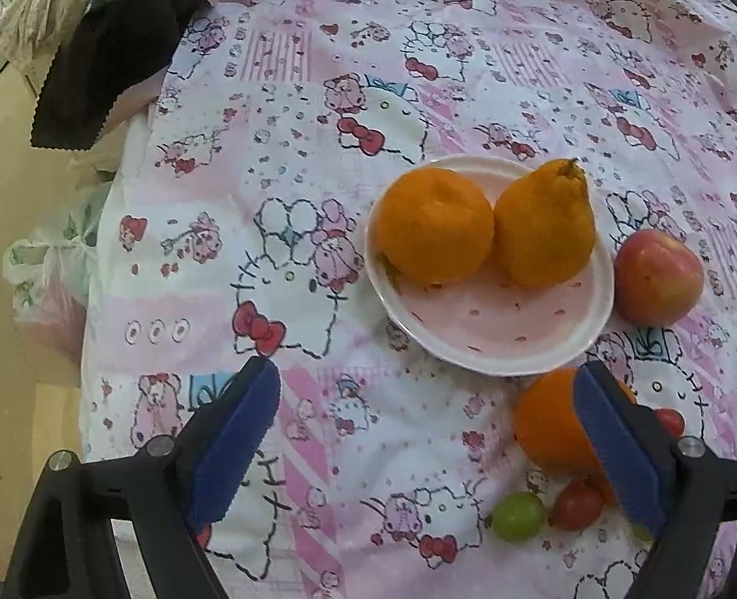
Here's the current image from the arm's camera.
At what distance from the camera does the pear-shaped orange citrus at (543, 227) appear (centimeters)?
Looks like 24.4 cm.
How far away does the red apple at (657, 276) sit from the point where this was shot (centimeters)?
That's 24.1 cm.
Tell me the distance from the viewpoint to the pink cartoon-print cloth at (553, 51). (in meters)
Somewhere near 0.438 m.
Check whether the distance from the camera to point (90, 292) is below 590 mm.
yep
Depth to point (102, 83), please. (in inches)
Somewhere near 13.3 in.
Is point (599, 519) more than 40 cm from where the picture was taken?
nope
